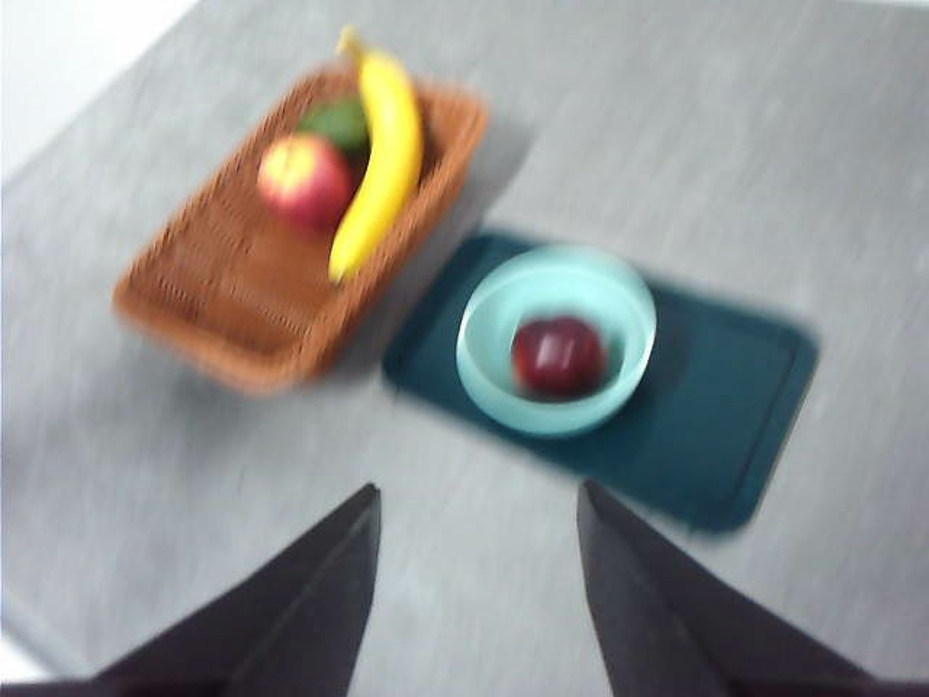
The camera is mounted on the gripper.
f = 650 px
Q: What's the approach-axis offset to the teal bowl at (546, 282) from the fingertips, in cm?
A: 32.2 centimeters
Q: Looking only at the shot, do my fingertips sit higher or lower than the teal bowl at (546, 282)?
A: lower
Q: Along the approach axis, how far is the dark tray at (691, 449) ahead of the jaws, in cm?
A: 25.1 centimeters
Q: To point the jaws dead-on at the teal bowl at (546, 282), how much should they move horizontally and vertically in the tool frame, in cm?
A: 4.7 centimeters to the right; 4.7 centimeters down
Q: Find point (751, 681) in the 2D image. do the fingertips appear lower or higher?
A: higher
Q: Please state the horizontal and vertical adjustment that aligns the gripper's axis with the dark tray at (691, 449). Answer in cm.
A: 13.3 centimeters to the right; 13.4 centimeters down
